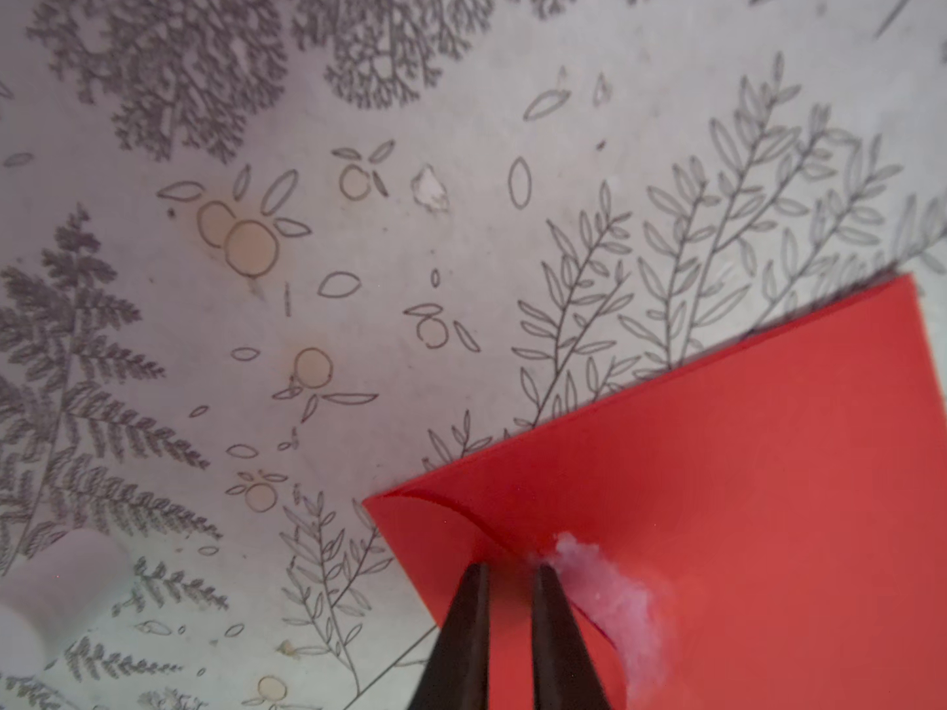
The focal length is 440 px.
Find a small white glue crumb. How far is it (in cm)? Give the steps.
Location: (612, 599)
Endpoints: (591, 620), (645, 587)
Size in pixels = sqrt((645 - 591)**2 + (620 - 587)**2) = 63 px
True size ~ 1.3 cm
Depth = focal length * true size / size in pixels = 440 * 1.3 / 63 = 9.1 cm
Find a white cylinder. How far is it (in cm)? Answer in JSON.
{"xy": [23, 621], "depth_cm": 8.7}
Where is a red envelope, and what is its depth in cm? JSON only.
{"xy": [761, 482], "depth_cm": 8.0}
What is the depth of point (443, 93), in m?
0.07
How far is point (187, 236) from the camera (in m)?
0.08
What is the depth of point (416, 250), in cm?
7.6
